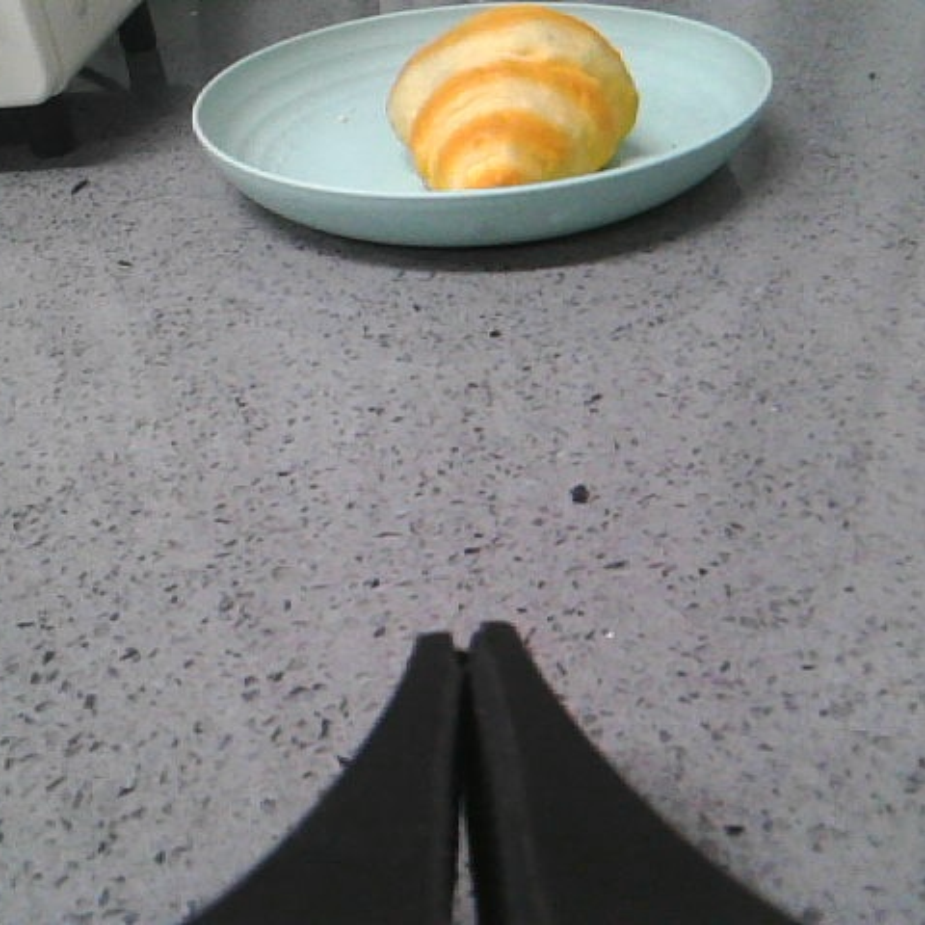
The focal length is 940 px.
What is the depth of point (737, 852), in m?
0.137
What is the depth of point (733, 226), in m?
0.292
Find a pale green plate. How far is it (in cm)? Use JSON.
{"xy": [313, 157], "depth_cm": 35.4}
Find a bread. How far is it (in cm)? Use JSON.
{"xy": [513, 93], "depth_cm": 28.9}
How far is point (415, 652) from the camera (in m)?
0.106
